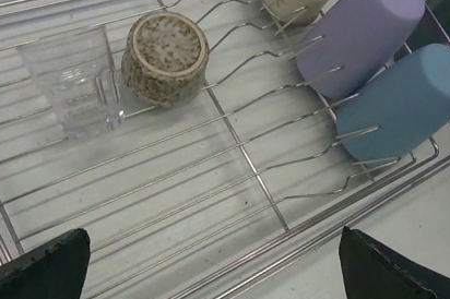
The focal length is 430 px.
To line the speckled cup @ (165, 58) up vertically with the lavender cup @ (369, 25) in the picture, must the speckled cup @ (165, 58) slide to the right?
yes
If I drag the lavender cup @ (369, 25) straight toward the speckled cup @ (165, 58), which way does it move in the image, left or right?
left
